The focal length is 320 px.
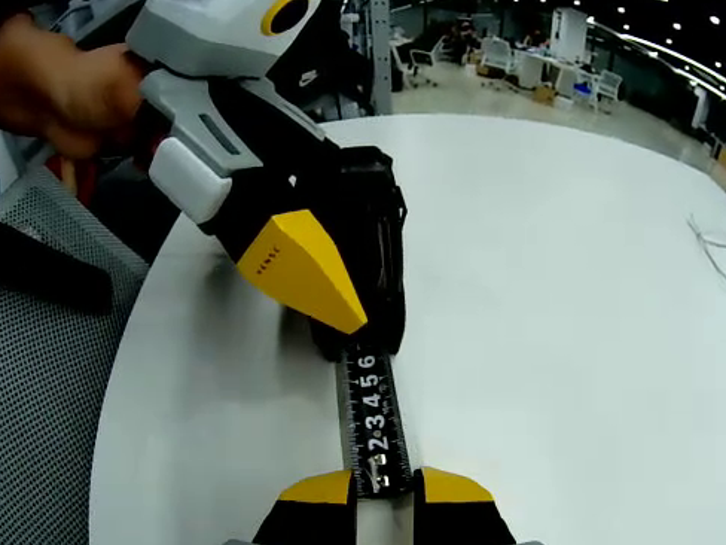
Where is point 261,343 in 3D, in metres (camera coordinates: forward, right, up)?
(0.174, -0.060, -0.040)

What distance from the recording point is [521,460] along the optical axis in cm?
11.0

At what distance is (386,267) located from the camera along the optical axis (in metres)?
0.130

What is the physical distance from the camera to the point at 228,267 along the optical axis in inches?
8.93

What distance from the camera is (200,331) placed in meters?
0.184

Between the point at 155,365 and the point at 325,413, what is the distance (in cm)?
12.2

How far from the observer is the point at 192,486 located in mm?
114

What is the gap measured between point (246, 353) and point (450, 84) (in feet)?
13.023

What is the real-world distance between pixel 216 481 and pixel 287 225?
0.125 m

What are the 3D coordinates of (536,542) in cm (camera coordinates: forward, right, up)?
(4.2, 3.8, -5.9)

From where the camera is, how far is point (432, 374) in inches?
5.75

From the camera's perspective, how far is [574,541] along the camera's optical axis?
0.075 metres

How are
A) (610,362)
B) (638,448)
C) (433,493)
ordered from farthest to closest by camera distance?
(610,362) > (638,448) > (433,493)

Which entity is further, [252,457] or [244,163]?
[252,457]

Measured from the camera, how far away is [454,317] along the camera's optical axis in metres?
0.169

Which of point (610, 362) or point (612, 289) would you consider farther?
point (612, 289)

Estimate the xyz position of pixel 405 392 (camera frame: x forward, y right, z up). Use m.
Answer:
(0.141, 0.020, -0.057)

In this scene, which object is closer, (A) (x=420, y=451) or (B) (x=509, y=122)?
(A) (x=420, y=451)

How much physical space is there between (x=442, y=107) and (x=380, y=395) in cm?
298.5

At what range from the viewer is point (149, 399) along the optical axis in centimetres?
15.0

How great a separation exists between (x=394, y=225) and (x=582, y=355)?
129mm

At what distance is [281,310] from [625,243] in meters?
0.289

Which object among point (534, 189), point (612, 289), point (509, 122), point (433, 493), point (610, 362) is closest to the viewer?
point (433, 493)
